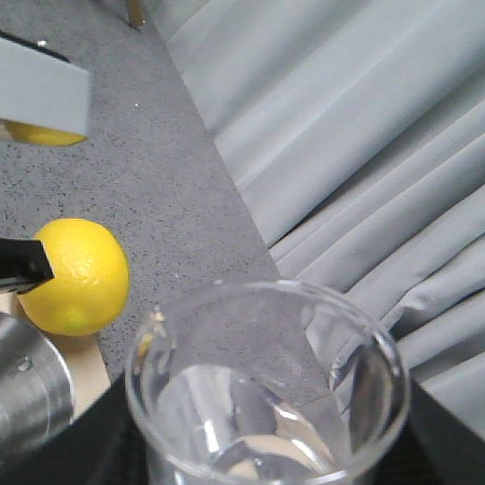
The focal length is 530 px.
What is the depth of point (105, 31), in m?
0.694
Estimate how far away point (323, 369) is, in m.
0.116
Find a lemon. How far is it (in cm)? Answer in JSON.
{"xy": [74, 304], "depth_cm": 30.1}
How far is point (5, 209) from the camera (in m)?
0.399
